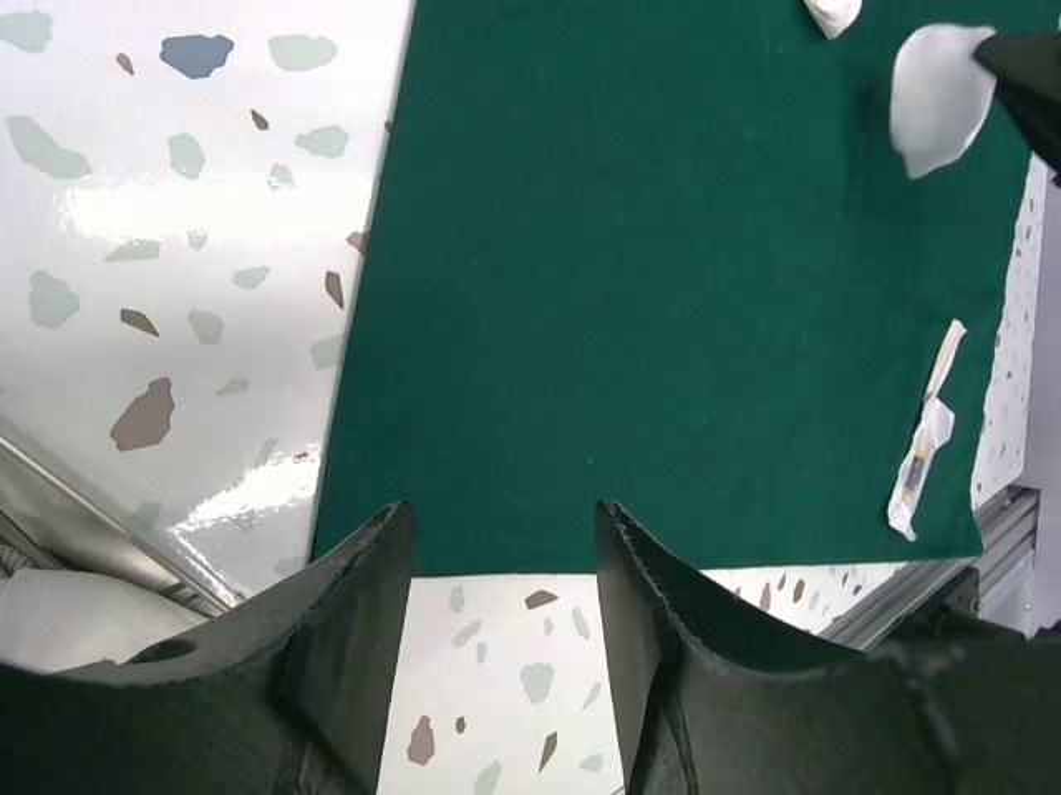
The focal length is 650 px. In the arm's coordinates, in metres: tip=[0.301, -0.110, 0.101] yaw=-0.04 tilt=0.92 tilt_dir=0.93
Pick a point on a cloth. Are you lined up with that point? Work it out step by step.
Cloth: pixel (665, 285)
Spot straight below the gripper: (354, 446)
Error right in the picture ≈ 0.155 m
Error up in the picture ≈ 0.060 m
Picture right, in the arm's axes = (cos(yaw), sin(yaw)) = (cos(-0.04), sin(-0.04)) = (0.999, -0.040)
Picture up, in the arm's axes = (-sin(yaw), cos(yaw)) = (0.040, 0.999)
Move = error right × picture right + error up × picture up = 0.155 × (0.999, -0.040) + 0.060 × (0.040, 0.999) = (0.157, 0.054) m
Target = tip + move = (0.301, -0.110) + (0.157, 0.054) = (0.458, -0.056) m
Distance to move = √(0.157² + 0.054²) = 0.166 m
Lined up (within 0.02 m)? 0.166 ≥ 0.02, so no
